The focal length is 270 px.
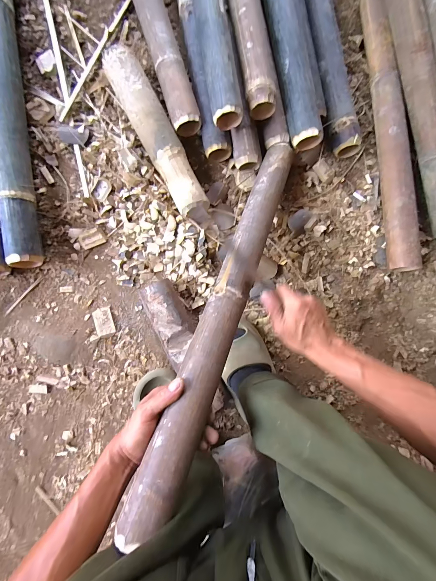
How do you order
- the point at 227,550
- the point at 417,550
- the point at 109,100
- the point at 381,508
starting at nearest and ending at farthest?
1. the point at 417,550
2. the point at 381,508
3. the point at 227,550
4. the point at 109,100

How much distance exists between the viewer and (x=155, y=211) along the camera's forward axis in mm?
553

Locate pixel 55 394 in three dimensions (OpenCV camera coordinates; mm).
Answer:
(-332, 212, 549)

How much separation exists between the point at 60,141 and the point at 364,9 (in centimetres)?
74.0

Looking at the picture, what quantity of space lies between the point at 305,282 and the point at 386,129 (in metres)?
0.366

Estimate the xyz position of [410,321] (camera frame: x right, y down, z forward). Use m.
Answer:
(0.431, 0.068, 0.602)

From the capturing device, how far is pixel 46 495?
541mm

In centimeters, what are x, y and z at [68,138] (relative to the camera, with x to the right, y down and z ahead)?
(-31.2, -31.8, 56.3)

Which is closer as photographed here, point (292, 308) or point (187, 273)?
point (292, 308)

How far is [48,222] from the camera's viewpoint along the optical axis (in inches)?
22.26

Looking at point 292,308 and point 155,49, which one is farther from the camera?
point 155,49

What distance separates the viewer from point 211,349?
0.370 meters

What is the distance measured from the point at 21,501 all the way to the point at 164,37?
0.964m

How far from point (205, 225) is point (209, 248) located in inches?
1.84

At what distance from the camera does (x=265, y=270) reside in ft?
1.892

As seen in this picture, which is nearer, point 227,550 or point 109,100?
point 227,550

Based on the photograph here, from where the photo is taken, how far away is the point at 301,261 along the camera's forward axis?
586 millimetres

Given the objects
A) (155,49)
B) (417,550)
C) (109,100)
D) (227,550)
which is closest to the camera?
(417,550)

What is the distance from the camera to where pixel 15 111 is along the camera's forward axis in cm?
53.0

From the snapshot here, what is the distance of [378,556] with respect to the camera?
16.1 cm

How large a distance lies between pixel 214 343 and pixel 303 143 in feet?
1.457

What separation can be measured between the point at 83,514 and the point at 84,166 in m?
0.585

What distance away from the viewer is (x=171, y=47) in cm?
52.9
